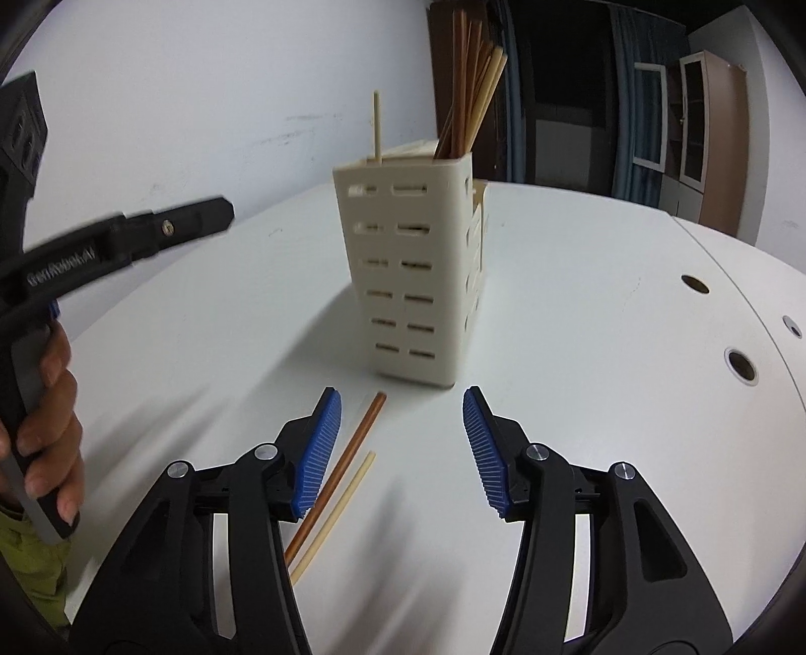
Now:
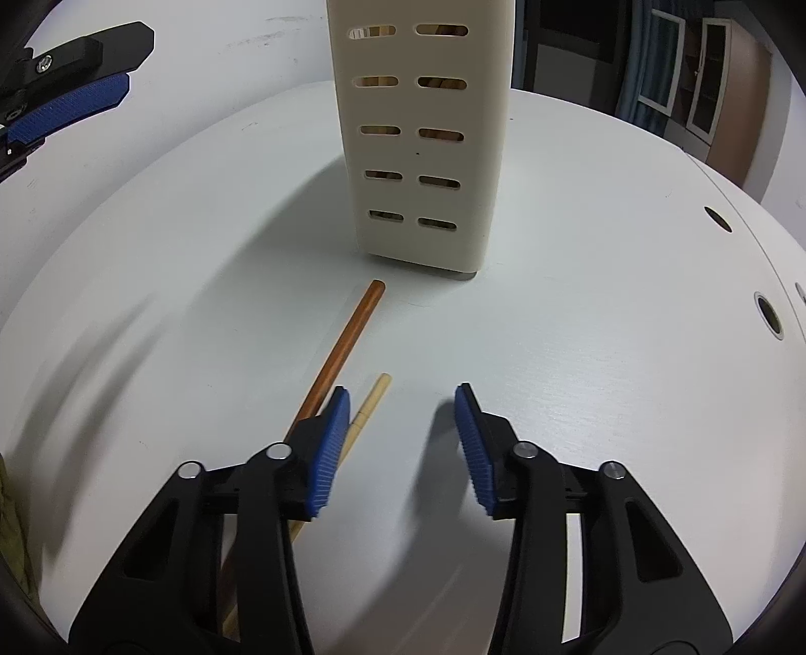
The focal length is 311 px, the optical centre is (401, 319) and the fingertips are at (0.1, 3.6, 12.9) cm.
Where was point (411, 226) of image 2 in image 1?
[403, 356]
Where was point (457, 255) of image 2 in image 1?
[437, 374]
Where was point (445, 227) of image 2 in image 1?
[427, 356]
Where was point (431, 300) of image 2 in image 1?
[422, 406]
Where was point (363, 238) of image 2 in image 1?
[371, 362]
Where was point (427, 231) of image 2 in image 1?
[416, 358]
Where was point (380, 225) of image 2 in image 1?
[383, 353]
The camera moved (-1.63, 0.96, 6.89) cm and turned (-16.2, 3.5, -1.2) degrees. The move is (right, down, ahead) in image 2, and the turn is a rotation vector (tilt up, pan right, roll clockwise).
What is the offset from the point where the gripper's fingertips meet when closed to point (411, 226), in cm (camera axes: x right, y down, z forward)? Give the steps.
Same point in image 1: (403, 356)
Lens distortion: too large to triangulate
Estimated depth ≈ 14.9 cm
Right of the camera = (x − centre x) × depth ÷ focal length = (411 − 401) × 14.9 ÷ 311 = 0.5 cm
Down from the camera = (y − centre y) × depth ÷ focal length = (226 − 319) × 14.9 ÷ 311 = -4.5 cm
From the fingertips = (right, down, depth) − fingertips = (0.5, -4.5, 14.9) − (0.1, 3.6, 12.9) = (0.4, -8.1, 2.0) cm
Would the fingertips close on that exact spot? no
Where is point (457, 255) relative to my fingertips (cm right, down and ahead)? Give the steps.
Same point in image 1: (437, 374)
Lens distortion: small
With the camera's turn undone = (437, 374) rotated by (16.2, -3.5, 1.2) degrees = (417, 286)
Shift in x = 417 − 457 = -40 px
Pixels from centre = 417 − 401 = 16 px
Depth = (focal length × move right − pixels from centre × move ahead) ÷ shift = (311 × (-1.63) − 16 × 6.89) ÷ (-40) = (-506.93 − 110.24) ÷ (-40) = -617.17 ÷ (-40) = 15.4 cm
Right of the camera = (x − centre x) × depth ÷ focal length = (457 − 401) × 15.4 ÷ 311 = 2.8 cm
Down from the camera = (y − centre y) × depth ÷ focal length = (255 − 319) × 15.4 ÷ 311 = -3.2 cm
From the fingertips = (right, down, depth) − fingertips = (2.8, -3.2, 15.4) − (0.1, 3.6, 12.9) = (2.7, -6.8, 2.5) cm
Would the fingertips close on that exact spot? no
